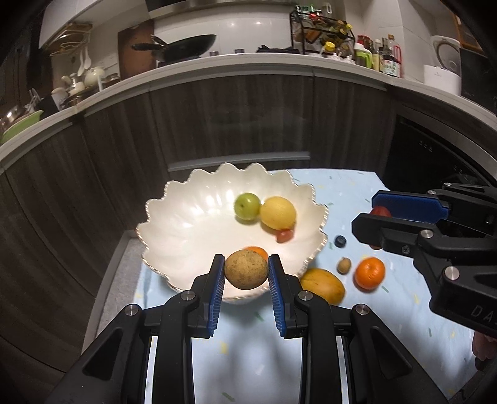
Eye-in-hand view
Operator: Would a ruler show the lemon as wider than 4 cm?
Robot: yes
Operator: Which is nearer to the camera, would you say: the cloth or the small red fruit located at column 285, row 235?
Robot: the small red fruit
Operator: Depth of the mango from the viewer?
Robot: 20.7 cm
Operator: Compute the depth of the bowl in camera coordinates.
Robot: 31.7 cm
Operator: Camera distance of the small brown fruit located at column 344, row 266?
Robot: 24.5 cm
